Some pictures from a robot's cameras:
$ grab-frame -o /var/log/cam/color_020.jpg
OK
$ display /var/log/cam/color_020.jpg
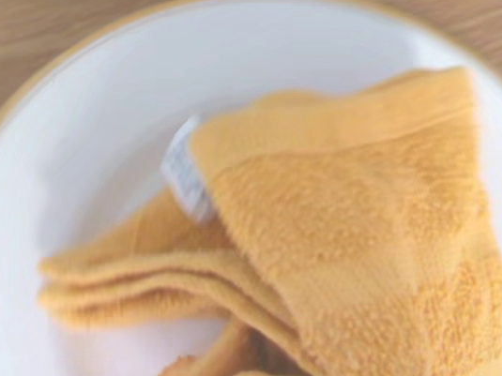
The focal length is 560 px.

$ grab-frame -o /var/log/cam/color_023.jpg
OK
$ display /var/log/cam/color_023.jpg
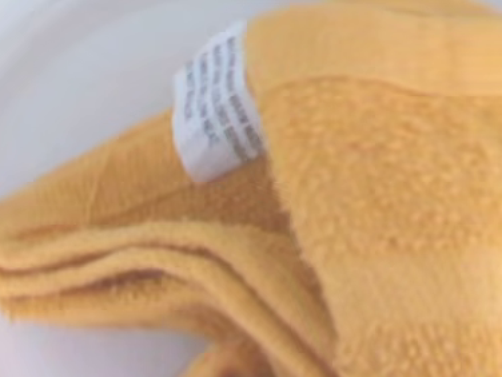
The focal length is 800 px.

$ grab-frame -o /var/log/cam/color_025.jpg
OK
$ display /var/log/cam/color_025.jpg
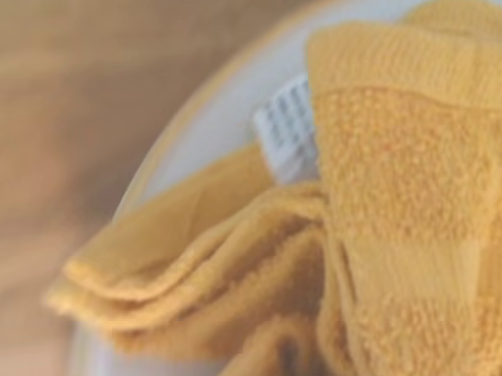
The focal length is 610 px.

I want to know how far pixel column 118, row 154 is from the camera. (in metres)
0.207

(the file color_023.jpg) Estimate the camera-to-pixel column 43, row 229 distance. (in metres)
0.192

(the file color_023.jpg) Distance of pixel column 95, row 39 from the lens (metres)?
0.218

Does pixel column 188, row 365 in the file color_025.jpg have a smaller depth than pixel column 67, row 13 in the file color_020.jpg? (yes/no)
Yes.

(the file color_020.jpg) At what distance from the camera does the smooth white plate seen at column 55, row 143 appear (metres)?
0.230

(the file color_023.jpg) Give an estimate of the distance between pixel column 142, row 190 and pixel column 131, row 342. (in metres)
0.039

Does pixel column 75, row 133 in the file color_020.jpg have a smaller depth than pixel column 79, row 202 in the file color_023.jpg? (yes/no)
No.

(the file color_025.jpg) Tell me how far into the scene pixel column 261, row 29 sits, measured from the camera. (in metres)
0.216

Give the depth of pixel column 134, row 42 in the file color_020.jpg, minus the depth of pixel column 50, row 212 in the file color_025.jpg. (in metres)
0.032

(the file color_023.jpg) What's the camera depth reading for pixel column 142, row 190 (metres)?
0.190

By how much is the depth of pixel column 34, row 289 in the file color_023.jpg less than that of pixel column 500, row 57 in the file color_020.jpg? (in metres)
0.069

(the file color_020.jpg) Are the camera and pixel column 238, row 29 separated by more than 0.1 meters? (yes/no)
Yes.

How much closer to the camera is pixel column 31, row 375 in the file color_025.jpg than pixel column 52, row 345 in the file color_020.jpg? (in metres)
0.029

